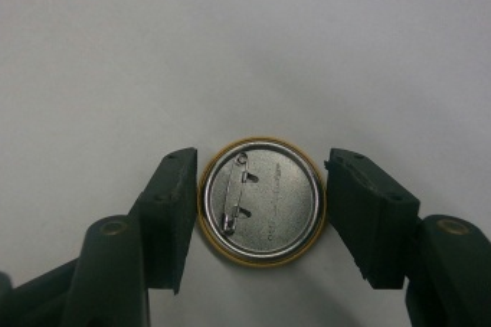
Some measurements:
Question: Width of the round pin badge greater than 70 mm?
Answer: no

